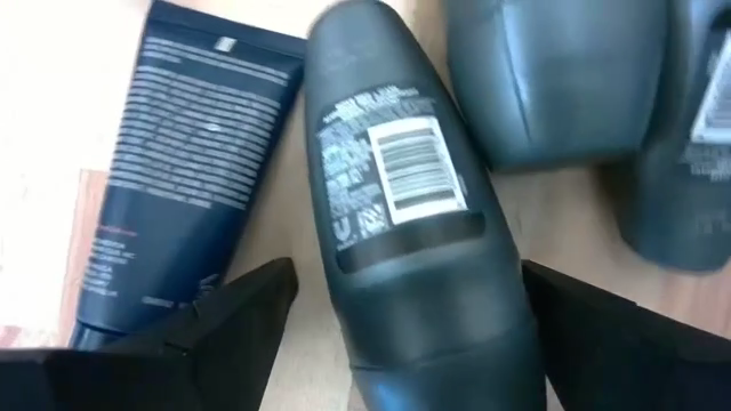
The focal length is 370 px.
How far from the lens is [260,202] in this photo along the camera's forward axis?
0.110m

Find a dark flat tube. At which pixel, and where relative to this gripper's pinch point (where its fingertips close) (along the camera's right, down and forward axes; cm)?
(171, 171), offset (-5.8, -2.8, -2.0)

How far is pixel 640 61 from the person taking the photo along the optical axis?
0.078 metres

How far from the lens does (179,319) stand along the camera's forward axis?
0.067m

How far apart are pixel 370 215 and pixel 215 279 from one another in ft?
0.157

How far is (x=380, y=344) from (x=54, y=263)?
9.9 centimetres

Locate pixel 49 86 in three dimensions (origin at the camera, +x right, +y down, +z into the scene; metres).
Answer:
(-0.090, -0.034, 0.103)

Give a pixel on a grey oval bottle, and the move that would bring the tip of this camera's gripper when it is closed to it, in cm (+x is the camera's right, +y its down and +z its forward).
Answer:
[400, 194], offset (-0.3, -2.2, -3.1)

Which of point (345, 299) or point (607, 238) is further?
point (607, 238)

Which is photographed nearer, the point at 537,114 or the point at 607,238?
the point at 537,114

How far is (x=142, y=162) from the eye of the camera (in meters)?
0.089

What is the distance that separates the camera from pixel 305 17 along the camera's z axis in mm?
109

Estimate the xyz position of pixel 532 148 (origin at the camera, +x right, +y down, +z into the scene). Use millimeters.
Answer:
(37, -13, 83)

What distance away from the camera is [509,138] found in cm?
8.4

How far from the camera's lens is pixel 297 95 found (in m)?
0.103

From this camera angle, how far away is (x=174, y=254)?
0.090m

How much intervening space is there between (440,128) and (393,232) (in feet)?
0.086

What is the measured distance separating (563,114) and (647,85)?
0.020m
